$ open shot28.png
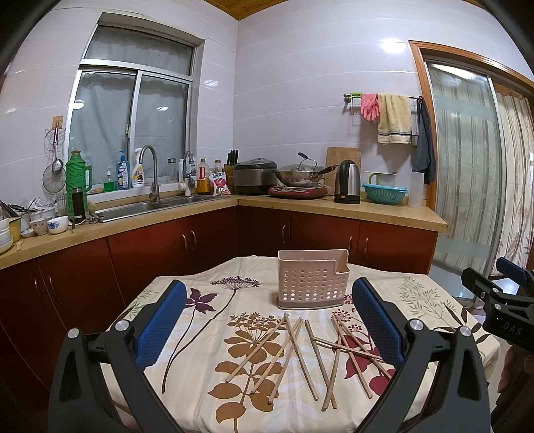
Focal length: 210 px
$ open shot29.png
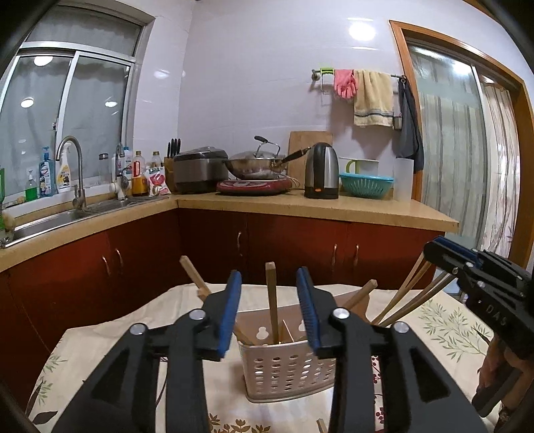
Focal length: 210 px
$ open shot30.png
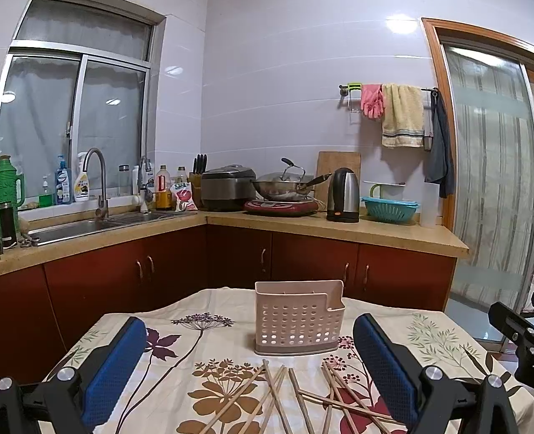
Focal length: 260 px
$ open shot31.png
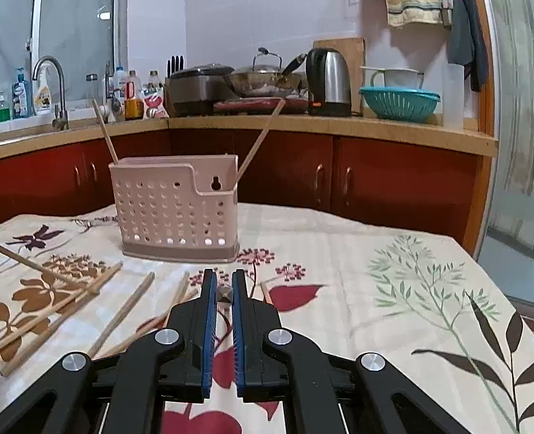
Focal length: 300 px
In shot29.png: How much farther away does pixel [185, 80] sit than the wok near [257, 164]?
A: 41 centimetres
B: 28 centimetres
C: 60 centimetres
A
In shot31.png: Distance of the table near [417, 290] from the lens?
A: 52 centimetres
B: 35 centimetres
B
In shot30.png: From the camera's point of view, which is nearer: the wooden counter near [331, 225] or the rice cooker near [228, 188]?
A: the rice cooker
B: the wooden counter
B
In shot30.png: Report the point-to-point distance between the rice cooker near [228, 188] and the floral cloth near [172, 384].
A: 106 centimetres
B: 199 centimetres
A
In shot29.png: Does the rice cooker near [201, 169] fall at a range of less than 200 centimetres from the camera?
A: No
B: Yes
B
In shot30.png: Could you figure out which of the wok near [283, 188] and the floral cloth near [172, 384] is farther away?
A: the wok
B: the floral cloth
A
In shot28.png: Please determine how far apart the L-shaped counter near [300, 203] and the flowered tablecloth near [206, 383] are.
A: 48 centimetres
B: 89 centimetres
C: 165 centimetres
B
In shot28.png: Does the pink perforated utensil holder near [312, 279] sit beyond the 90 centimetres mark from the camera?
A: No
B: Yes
A
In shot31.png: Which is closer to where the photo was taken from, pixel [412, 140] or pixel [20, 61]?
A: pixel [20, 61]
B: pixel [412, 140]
B
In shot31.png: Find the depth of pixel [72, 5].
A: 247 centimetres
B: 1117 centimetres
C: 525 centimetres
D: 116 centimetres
D
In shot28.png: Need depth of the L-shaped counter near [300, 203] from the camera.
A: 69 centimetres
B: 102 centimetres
B
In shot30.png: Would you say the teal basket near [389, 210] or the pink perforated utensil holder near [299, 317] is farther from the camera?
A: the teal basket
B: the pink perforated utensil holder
A
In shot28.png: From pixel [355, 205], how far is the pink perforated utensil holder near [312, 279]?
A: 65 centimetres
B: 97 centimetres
A
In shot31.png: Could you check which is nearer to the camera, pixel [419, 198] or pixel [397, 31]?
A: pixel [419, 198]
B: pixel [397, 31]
A
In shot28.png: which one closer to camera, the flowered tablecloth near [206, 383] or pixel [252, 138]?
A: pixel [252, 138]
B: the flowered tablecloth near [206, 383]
B
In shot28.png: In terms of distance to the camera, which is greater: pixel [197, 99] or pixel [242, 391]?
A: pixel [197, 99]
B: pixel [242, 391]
A
